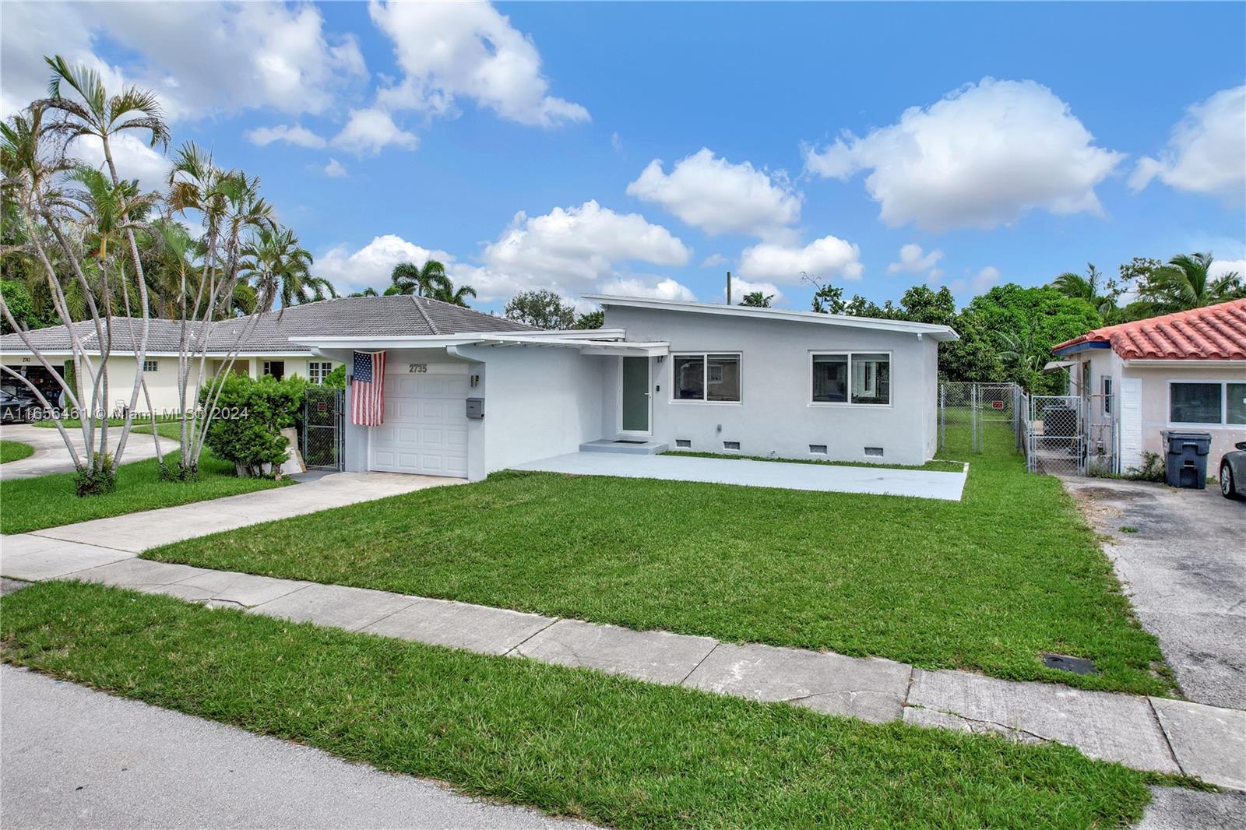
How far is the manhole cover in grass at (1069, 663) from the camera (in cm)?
450.4
